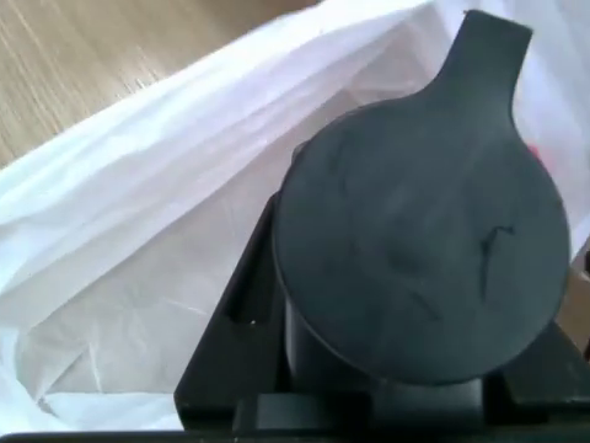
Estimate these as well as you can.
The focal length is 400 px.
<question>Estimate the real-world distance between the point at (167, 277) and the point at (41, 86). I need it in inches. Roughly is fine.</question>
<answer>6</answer>
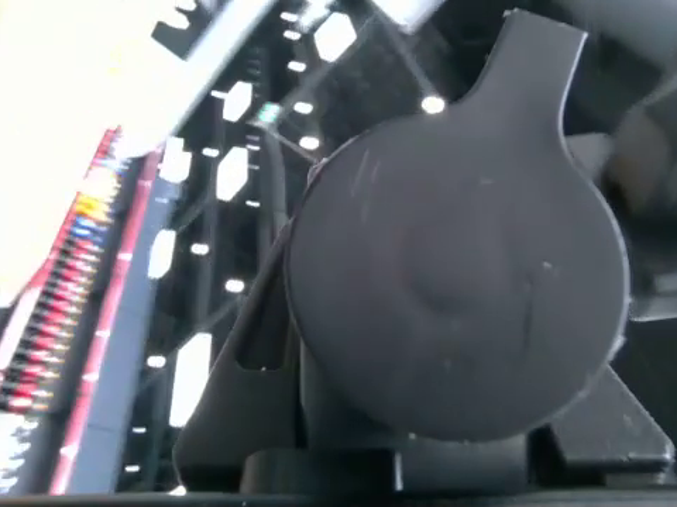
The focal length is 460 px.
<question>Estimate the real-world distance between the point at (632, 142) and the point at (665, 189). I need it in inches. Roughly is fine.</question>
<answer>1</answer>
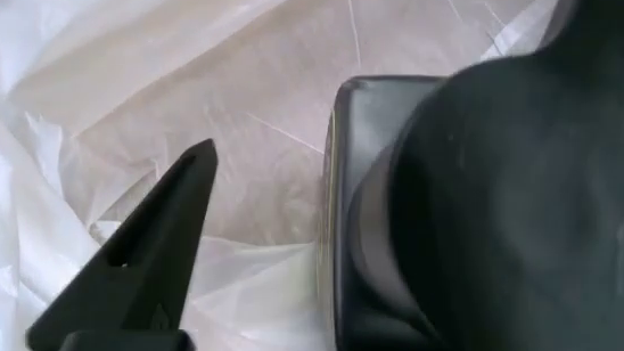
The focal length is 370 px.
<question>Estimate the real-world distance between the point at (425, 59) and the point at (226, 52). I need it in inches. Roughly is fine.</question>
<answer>4</answer>
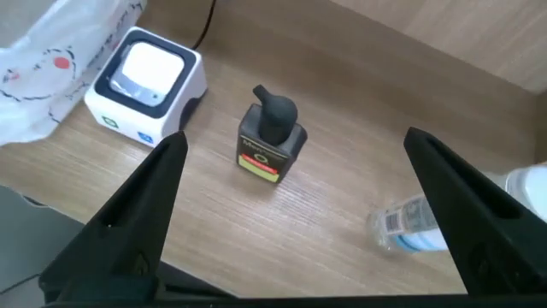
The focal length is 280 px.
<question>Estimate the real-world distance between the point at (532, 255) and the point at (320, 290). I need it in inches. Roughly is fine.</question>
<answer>12</answer>
